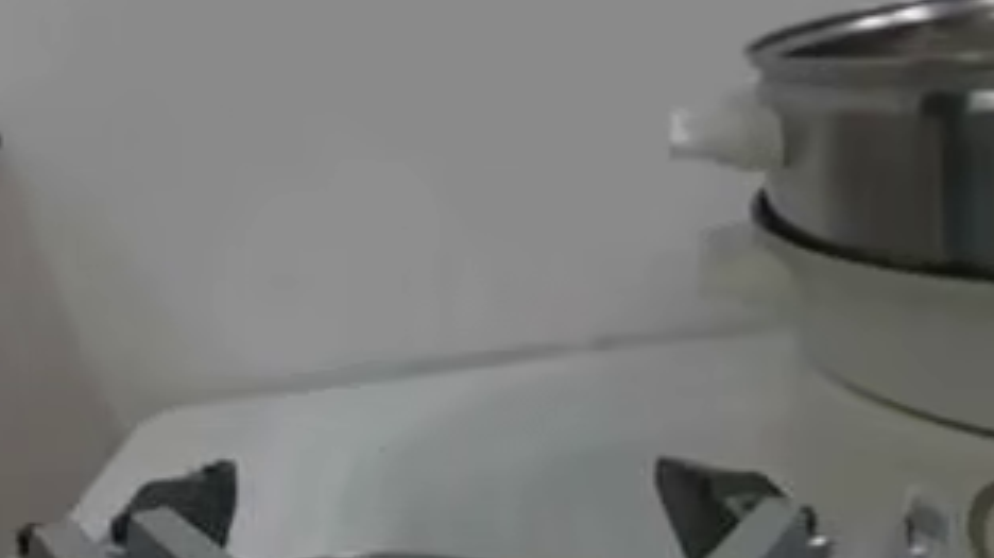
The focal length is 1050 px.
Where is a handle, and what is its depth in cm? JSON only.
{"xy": [727, 135], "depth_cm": 43.2}
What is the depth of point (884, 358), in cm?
38.1
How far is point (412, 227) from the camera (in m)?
0.745
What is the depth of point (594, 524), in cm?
51.6
